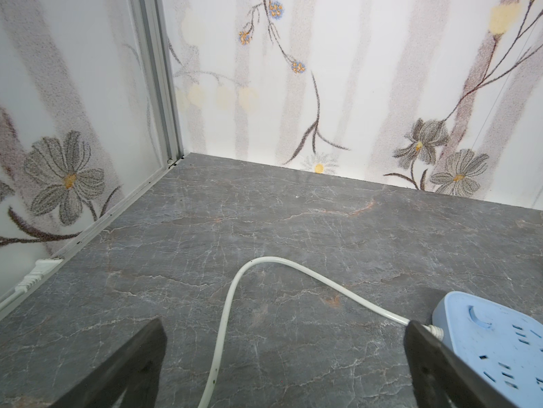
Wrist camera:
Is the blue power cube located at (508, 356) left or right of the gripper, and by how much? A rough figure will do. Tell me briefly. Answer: Just about 17 cm right.
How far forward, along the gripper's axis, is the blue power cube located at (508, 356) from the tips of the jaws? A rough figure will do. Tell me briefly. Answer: Close to 5 cm.
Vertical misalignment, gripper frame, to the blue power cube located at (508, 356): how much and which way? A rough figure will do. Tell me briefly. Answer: Nudge it 9 cm down.
